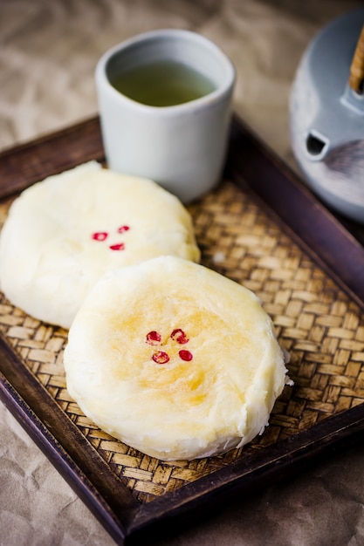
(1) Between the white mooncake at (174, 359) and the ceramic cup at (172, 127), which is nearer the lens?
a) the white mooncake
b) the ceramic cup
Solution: a
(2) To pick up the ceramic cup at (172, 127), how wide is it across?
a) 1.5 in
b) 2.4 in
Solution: b
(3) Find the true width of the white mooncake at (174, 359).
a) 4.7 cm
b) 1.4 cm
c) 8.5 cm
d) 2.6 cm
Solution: c
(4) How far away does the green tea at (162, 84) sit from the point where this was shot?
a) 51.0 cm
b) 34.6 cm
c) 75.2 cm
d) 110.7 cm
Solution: a
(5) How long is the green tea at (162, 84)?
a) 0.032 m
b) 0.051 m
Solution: b
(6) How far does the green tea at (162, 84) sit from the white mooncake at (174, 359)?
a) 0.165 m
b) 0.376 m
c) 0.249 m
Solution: a
